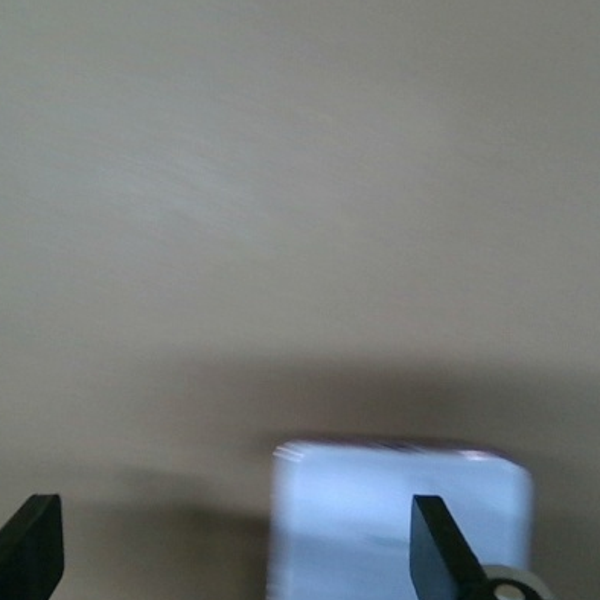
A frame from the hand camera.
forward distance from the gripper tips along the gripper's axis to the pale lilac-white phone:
1.7 centimeters.
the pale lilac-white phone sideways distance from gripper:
3.1 centimeters to the right.
